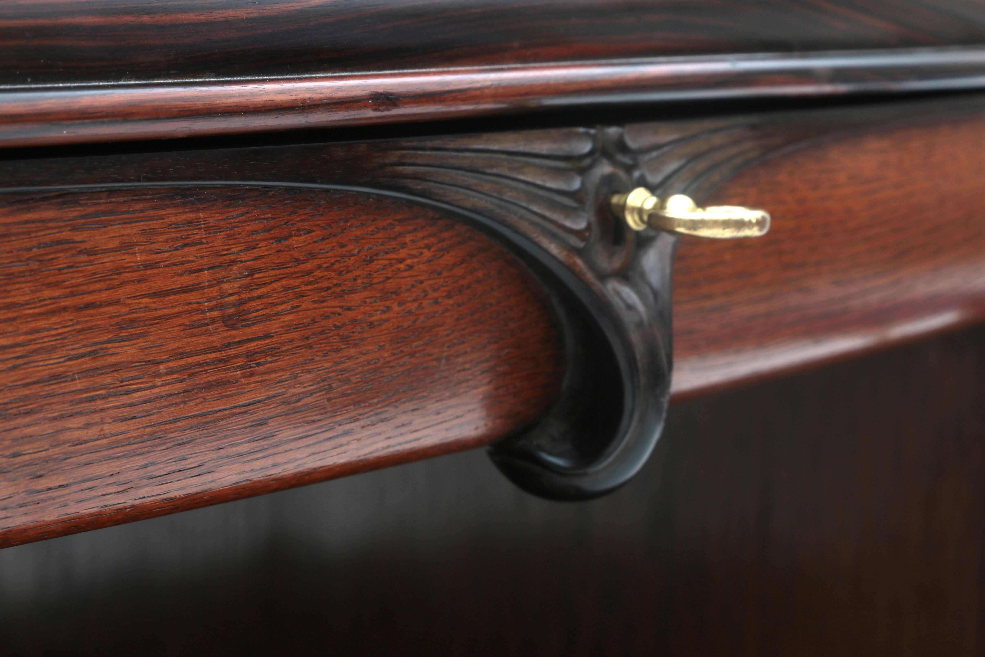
<question>how far between the gold metal hardware at (688, 217) and pixel (282, 216)
(1) 4.9cm
(2) 10.1cm</question>
<answer>(2)</answer>
<question>how far pixel (473, 405) from pixel (440, 83)
(1) 9.0cm
(2) 5.9cm</question>
<answer>(1)</answer>
<question>Identify the one closer to the camera: pixel (849, 51) or the gold metal hardware at (688, 217).
(1) the gold metal hardware at (688, 217)
(2) pixel (849, 51)</question>
<answer>(1)</answer>
<question>What depth does the camera see pixel (440, 83) at?
(1) 28.0cm
(2) 18.8cm</question>
<answer>(1)</answer>
